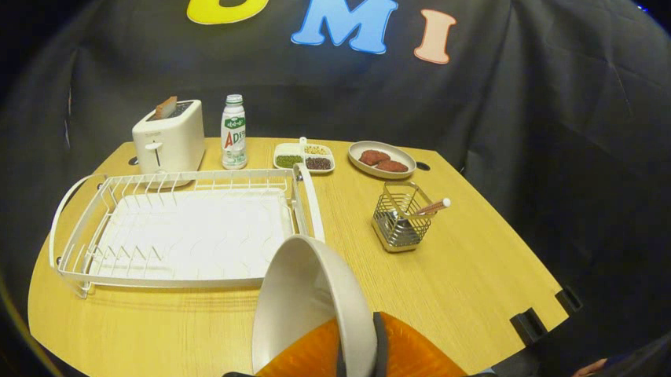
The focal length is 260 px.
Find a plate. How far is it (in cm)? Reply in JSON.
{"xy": [364, 145], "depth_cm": 75.5}
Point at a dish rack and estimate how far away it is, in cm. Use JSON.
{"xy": [168, 232], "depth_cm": 34.3}
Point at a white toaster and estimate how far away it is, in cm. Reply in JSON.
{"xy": [168, 136], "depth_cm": 35.6}
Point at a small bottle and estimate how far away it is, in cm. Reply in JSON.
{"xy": [231, 128], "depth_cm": 46.5}
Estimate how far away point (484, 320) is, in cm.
34.8
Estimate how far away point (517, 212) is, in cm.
96.2
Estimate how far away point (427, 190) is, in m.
0.664
